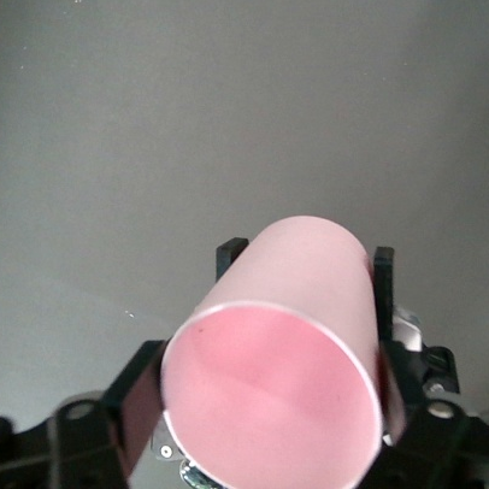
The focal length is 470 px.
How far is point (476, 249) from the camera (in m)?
0.624
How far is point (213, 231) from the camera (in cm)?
61.0
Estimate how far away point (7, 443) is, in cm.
10.6
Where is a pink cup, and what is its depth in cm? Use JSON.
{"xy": [269, 375], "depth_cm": 17.2}
